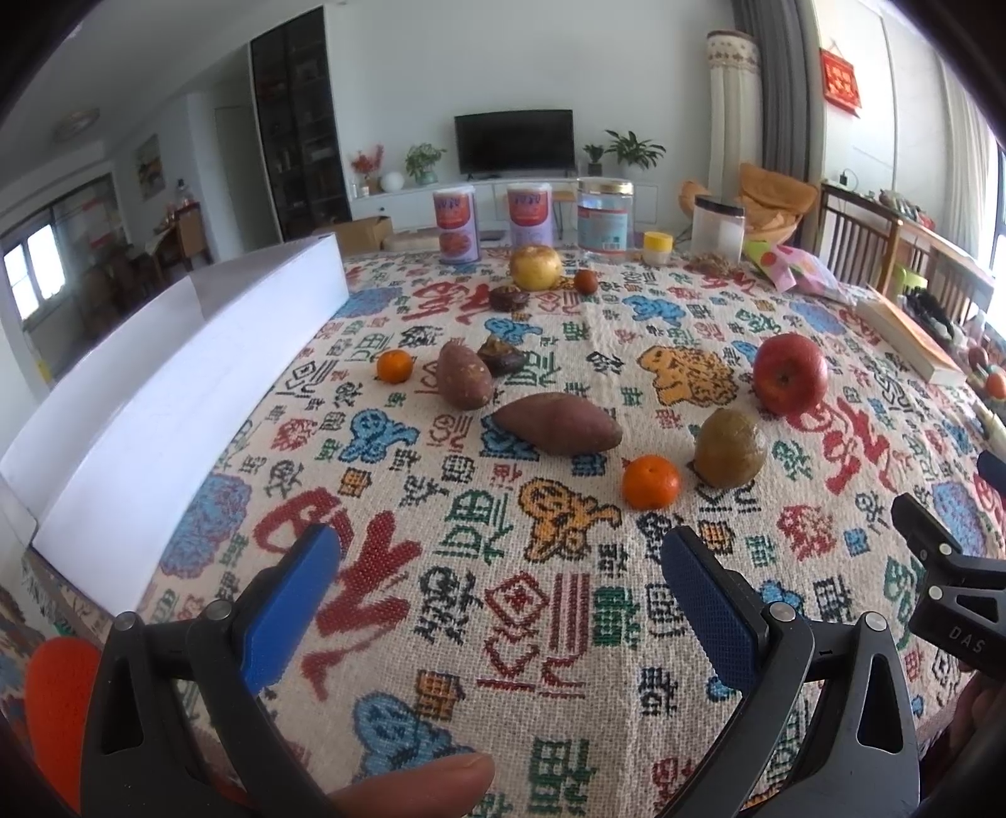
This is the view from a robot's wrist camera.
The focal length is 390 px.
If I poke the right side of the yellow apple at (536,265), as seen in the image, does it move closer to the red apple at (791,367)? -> No.
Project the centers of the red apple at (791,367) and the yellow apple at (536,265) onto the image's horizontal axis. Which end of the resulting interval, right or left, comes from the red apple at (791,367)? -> Right.
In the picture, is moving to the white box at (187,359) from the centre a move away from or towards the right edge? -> Away from.
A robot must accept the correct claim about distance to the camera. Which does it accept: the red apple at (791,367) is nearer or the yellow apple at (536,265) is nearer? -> The red apple is nearer.
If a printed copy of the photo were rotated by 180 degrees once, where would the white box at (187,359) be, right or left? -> Right.
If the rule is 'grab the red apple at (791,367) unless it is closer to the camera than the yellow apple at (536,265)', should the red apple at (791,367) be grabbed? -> No.
